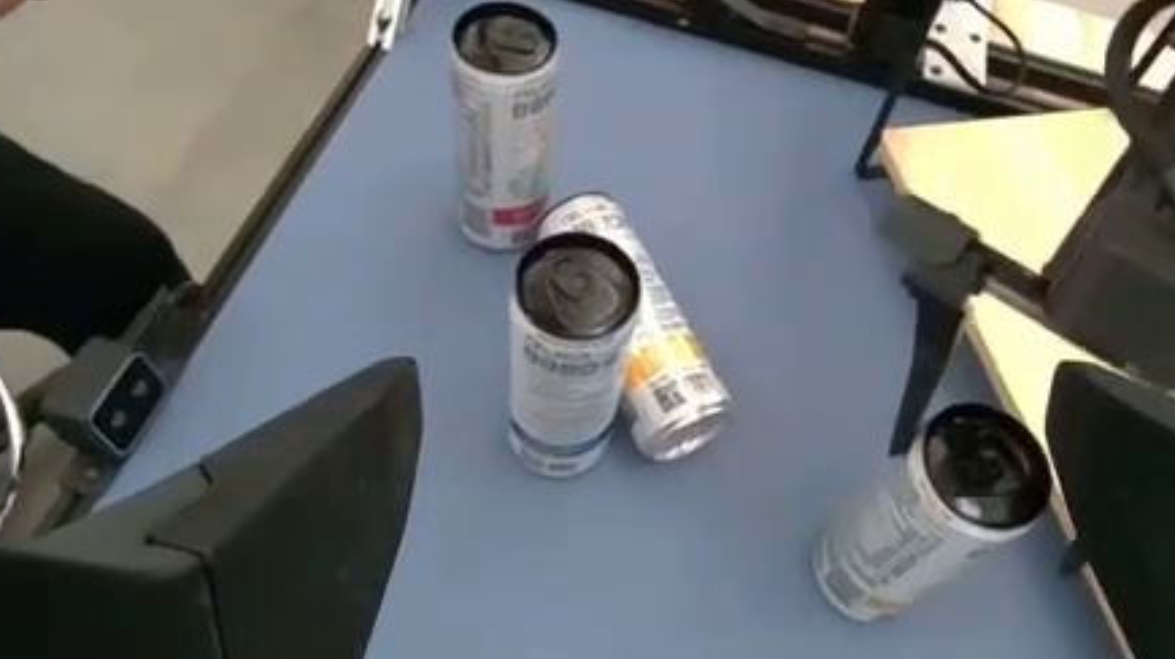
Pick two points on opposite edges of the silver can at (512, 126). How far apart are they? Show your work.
Physical size ≈ 4.9 cm
Edge pixels: (460, 126), (552, 126)
Apparent size = 552 − 460 = 92 px
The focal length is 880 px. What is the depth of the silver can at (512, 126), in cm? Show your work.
Distance = focal length × physical size / apparent size = 880 × 4.9 / 92 = 46.9 cm
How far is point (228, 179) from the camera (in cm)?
156.3
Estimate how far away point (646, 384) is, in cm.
45.8
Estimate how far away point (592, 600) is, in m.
0.442
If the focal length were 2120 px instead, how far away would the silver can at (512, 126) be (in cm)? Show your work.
Distance = focal length × physical size / apparent size = 2120 × 4.9 / 92 = 112.9 cm
